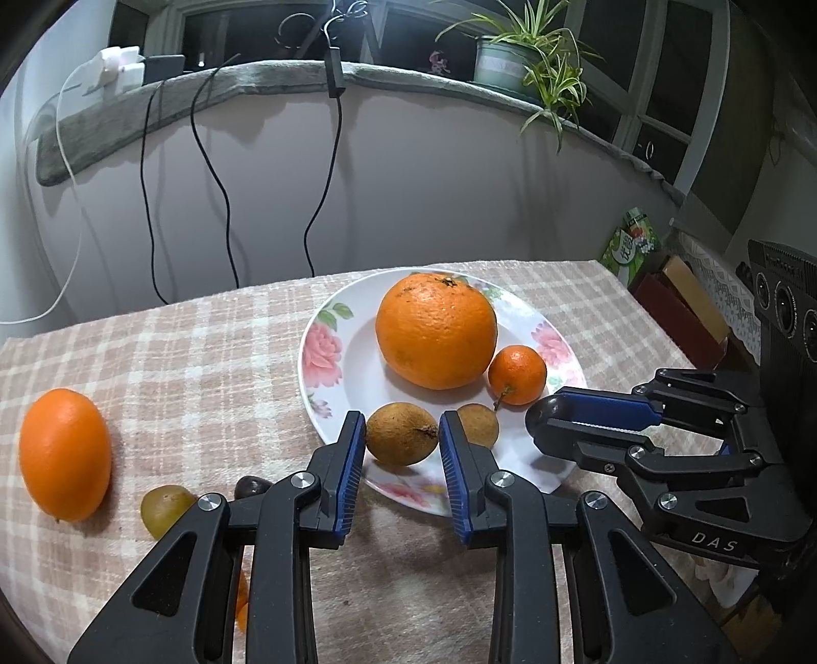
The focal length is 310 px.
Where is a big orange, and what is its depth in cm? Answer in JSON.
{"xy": [435, 326], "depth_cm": 16.0}
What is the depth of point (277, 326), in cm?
22.0
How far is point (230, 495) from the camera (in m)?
0.132
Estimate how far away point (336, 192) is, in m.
0.390
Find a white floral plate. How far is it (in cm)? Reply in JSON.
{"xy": [344, 374], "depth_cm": 17.8}
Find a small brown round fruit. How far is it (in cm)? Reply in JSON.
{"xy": [401, 432], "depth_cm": 11.5}
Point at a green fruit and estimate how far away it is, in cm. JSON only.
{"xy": [166, 503], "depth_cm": 9.8}
